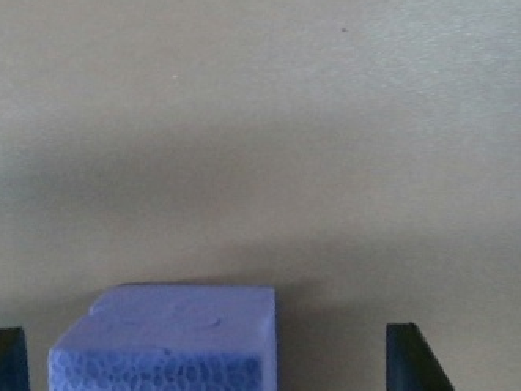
Question: How far must the end effector travel sideways and vertically to aim directly at the blue block near (162, 380)? Give it in cm.
Answer: Correction is 1.1 cm to the left and 0.5 cm down.

Question: Could you estimate how far the blue block near (162, 380) is from the camera? Give it in cm.
Answer: Maybe 14.9 cm.

